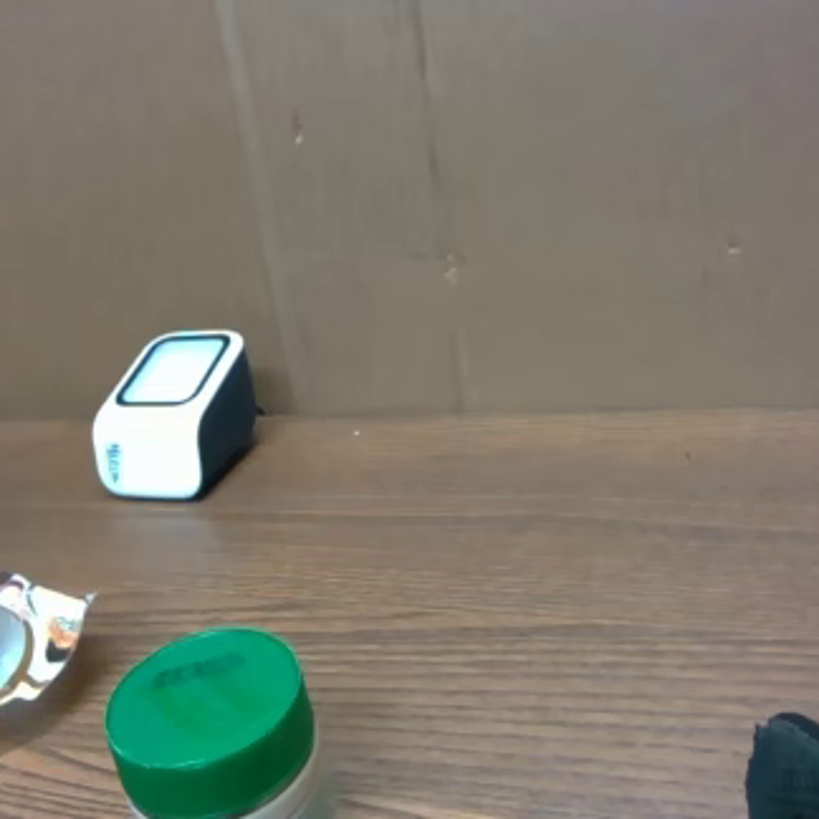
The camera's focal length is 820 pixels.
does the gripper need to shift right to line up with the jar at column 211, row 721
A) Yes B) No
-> B)
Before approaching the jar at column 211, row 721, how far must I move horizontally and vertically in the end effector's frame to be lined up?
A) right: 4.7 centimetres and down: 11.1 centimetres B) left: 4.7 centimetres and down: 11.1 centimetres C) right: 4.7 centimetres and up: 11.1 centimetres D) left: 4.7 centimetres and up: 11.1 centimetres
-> B)
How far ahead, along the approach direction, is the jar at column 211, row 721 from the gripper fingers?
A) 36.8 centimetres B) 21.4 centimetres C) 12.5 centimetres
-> C)
